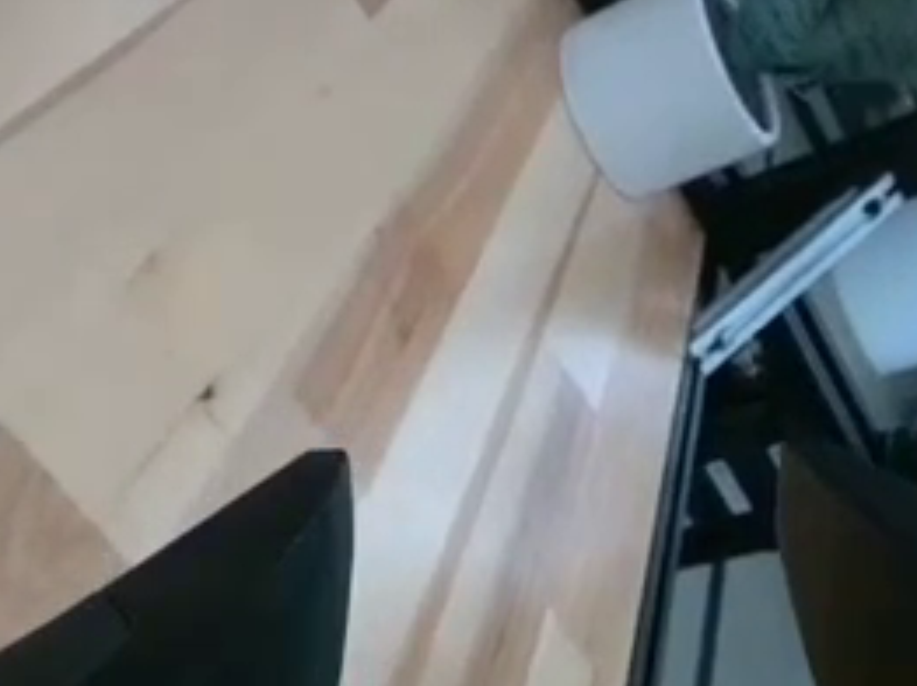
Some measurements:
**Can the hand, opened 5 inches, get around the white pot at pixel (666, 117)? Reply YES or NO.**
YES.

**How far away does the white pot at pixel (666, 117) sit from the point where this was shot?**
0.533 metres.

